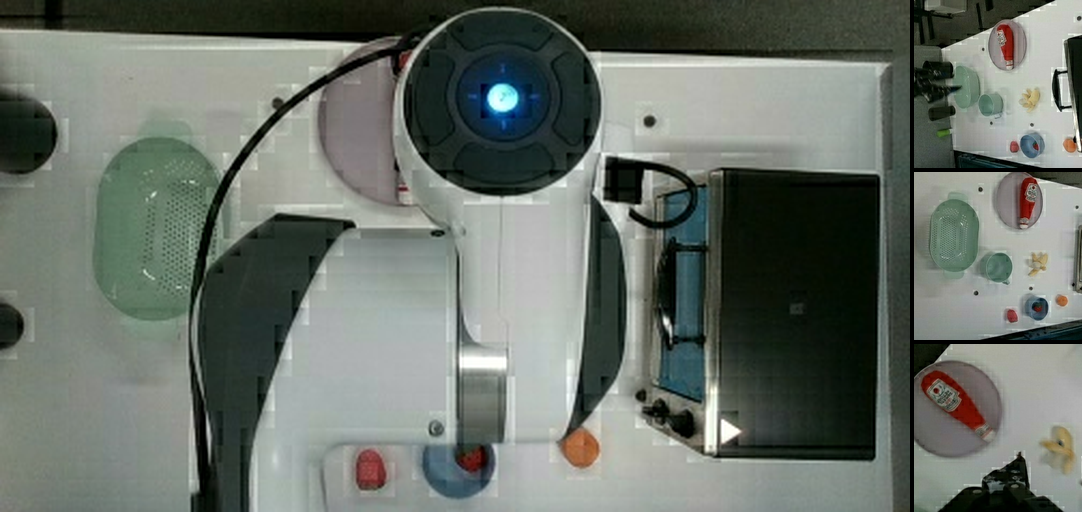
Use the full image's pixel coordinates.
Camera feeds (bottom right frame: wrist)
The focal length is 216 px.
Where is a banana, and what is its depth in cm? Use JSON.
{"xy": [1059, 450], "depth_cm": 57.1}
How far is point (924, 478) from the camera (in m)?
0.559
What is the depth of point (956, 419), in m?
0.556
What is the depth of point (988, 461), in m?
0.561
